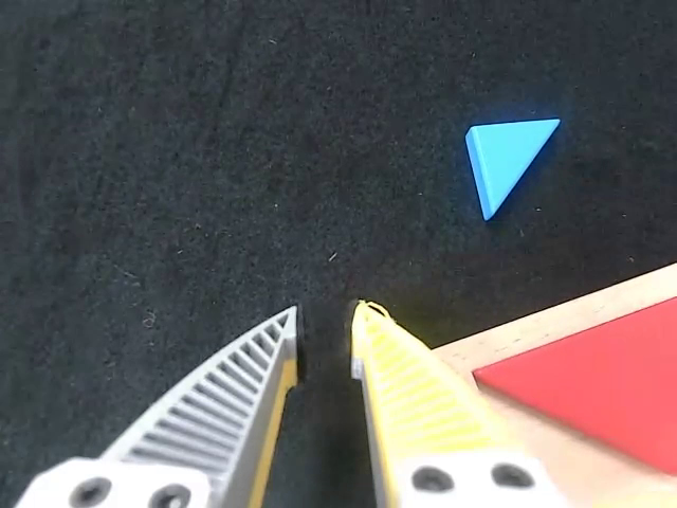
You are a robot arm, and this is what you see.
Give me the range from the camera to the point at (256,167). Give it in mm. Just the number.
=> 173
So how far is the blue triangle at (508,160) from the point at (21,333), in mm? Just the number.
=> 170
how far is the point at (256,167) from the point at (71,110) in real life
Give it in mm. Just the number.
=> 72
Say how far the point at (401,214) is from the point at (26,176). Give it in mm. Just the number.
=> 132
The blue triangle at (508,160) closer than 70 millimetres to the lens?
=> nope
What's the range from the camera to the point at (401,214), in mm? Just the number.
=> 169
So how far away from us is the point at (563,246) in this picture, in mm? Just the number.
=> 167
